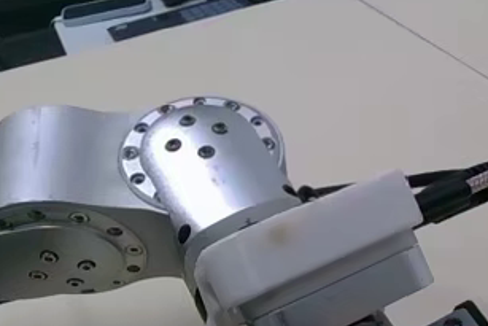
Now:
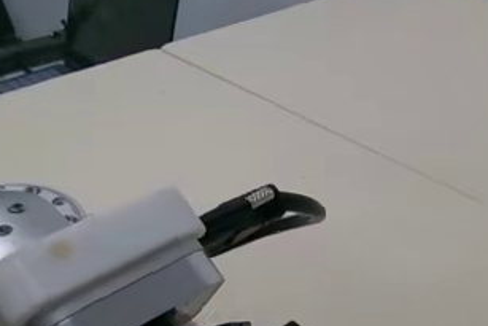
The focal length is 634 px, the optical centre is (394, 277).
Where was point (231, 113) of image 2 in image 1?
[404, 61]
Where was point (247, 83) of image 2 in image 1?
[423, 29]
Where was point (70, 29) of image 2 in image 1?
out of view
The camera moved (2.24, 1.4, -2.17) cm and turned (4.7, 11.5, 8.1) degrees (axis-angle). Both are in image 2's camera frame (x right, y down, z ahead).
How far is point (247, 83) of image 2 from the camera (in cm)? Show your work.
Match in image 1: (423, 29)
Lens distortion: small
Without the rotation = (423, 29) rotated by (-4.7, -11.5, -8.1) degrees = (265, 91)
Parallax in x = 265 - 247 = 18 px
Pixels from centre = 265 - 394 = -129 px
Depth = (focal length × move right - pixels from centre × move ahead) / parallax = (634 × 2.24 - (-129) × (-2.17)) / 18 = (1420.16 - 279.93) / 18 = 1140.23 / 18 = 63.3 cm
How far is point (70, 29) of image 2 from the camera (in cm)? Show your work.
Match in image 1: out of view, so can't triangulate
Depth by eye ≈ 105.1 cm
